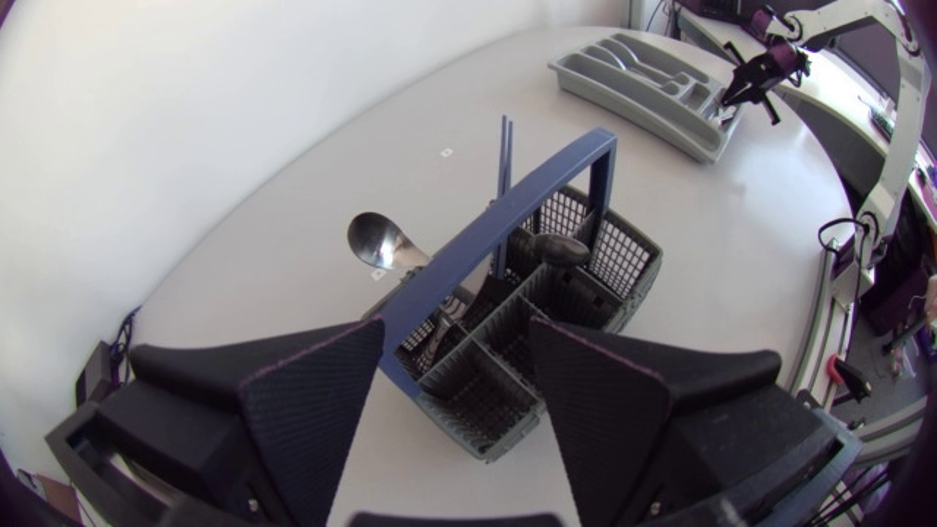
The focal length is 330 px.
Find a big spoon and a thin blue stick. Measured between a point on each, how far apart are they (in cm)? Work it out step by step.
Big spoon: pixel (374, 237), depth ≈ 24.5 cm
Thin blue stick: pixel (504, 155), depth ≈ 26.5 cm
Gap in the image plane ≈ 12.2 cm
Depth gap = 26.5 − 24.5 = 2.0 cm
Straight-line distance = √(gap in the image plane² + depth gap²) = √(12.2² + 2.0²) = 12.4 cm
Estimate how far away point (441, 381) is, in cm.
24.2
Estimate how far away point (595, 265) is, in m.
0.329
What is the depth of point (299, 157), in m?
0.633
